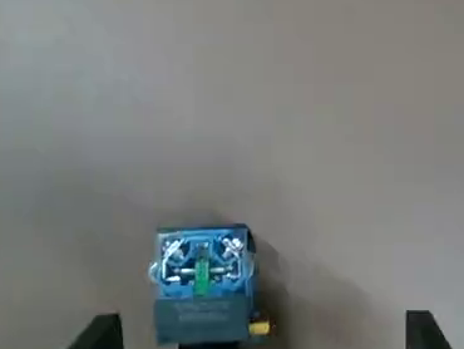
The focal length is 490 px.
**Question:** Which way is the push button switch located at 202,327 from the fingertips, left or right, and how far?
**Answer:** Maybe 2 centimeters to the left.

